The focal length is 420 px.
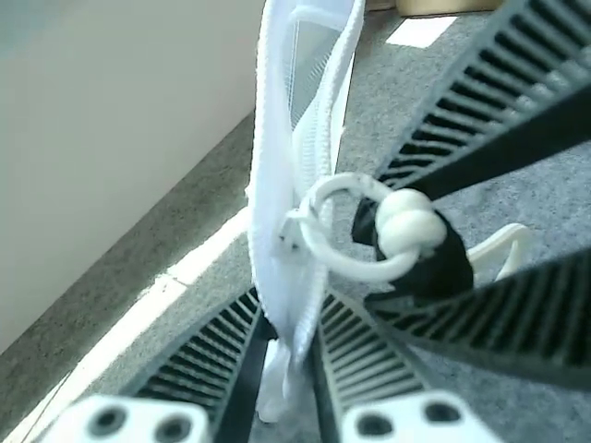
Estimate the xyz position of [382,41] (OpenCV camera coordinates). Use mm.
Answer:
(110, -226, 524)

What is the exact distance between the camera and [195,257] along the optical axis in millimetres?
395

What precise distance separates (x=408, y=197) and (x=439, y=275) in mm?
18

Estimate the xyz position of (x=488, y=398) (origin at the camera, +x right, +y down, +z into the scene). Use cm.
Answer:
(9.8, 9.0, 21.2)

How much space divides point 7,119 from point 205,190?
0.629ft

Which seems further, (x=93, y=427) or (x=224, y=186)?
(x=224, y=186)

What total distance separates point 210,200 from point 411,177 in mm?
379

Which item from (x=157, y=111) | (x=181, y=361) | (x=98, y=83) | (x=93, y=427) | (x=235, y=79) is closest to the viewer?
(x=93, y=427)

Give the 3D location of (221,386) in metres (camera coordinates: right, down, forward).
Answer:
(-0.016, 0.035, 0.088)

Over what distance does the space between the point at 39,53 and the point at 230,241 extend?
0.793ft

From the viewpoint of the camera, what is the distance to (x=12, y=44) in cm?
36.1

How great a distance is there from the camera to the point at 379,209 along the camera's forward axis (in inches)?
3.41

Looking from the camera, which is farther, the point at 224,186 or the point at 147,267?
the point at 224,186

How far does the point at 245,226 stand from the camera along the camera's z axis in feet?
1.294

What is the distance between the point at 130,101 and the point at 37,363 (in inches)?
10.84

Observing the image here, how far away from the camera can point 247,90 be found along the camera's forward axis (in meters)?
0.532

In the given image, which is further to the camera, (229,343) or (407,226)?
(229,343)

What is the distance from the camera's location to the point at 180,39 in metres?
0.459

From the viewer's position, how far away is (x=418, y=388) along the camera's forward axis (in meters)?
0.080

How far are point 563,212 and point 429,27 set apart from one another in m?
0.326

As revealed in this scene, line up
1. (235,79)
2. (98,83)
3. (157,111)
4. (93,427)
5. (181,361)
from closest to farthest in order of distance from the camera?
1. (93,427)
2. (181,361)
3. (98,83)
4. (157,111)
5. (235,79)

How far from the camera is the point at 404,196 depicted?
8.5 cm

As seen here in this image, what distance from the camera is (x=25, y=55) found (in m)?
0.371
